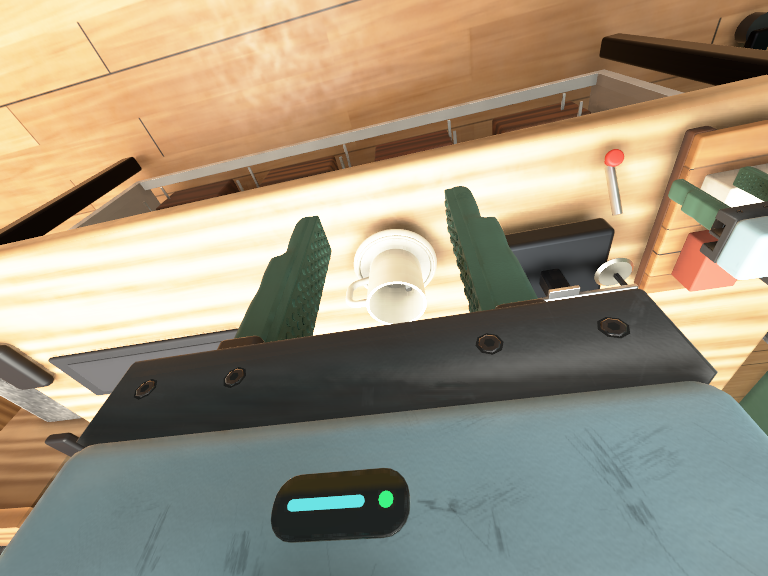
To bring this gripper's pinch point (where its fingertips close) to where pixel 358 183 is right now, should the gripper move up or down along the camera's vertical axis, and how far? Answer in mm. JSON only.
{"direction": "up", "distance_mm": 122}

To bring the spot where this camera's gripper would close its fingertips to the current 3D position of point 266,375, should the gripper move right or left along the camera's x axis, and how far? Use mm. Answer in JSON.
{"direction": "left", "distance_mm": 23}

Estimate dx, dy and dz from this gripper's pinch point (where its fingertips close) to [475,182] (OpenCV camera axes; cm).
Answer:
(13.2, -12.2, 32.7)

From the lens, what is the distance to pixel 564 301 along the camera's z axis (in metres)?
0.06

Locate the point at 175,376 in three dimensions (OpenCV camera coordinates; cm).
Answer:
(-4.5, 1.9, 7.1)

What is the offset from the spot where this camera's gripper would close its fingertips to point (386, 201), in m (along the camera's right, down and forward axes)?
(0.004, -0.100, 0.347)

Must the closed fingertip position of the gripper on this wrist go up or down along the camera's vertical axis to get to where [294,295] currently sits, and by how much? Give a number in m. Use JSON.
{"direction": "down", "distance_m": 0.032}

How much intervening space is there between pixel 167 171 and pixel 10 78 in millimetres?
474

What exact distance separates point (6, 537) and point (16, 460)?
30.3 cm

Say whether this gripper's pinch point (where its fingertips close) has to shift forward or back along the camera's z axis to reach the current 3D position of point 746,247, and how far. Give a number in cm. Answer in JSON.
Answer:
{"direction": "forward", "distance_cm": 12.3}

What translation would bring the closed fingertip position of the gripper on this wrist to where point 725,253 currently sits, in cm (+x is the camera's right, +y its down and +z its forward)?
(30.3, -0.1, 14.3)

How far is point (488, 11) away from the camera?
92.8cm

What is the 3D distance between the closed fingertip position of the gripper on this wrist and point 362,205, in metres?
0.37

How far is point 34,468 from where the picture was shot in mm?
1161

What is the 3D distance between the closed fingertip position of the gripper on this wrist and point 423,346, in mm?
97

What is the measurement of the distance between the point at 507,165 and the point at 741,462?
48.1 cm

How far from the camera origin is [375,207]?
1.652 feet

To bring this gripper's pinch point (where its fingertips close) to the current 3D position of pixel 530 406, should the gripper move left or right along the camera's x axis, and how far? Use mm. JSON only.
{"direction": "right", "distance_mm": 22}

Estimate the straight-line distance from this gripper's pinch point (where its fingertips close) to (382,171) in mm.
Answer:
350

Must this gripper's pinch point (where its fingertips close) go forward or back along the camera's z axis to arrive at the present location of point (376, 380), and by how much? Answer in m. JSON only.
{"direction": "back", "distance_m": 0.091}
